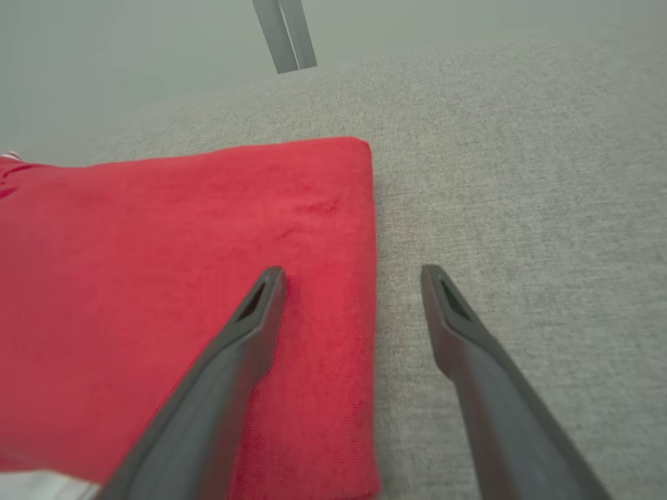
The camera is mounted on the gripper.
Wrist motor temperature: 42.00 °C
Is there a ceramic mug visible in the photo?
No, there is no ceramic mug visible in the photo.
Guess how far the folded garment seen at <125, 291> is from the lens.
Its depth is about 123mm.
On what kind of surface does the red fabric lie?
A plain grey surface
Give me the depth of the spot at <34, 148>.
The camera is 338mm from the spot at <34, 148>.
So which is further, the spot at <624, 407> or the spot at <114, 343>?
It's the spot at <114, 343>.
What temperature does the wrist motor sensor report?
The wrist motor sensor reports a temperature of 42.00 °C.
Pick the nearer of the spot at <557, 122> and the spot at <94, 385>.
The nearer one is the spot at <94, 385>.
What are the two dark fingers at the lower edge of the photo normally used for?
Gripping and holding objects
